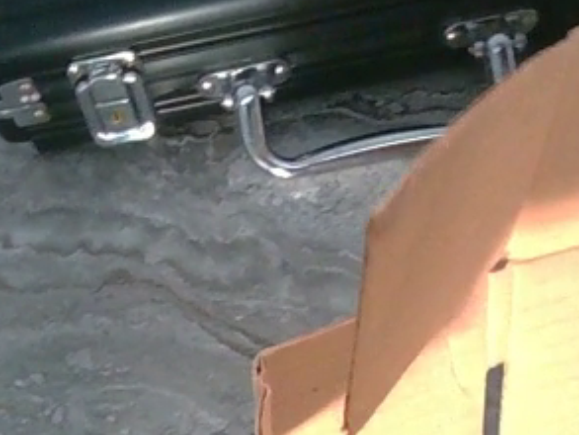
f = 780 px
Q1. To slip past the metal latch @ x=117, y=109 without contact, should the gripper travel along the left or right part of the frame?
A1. right

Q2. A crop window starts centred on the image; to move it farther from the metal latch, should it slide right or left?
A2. right

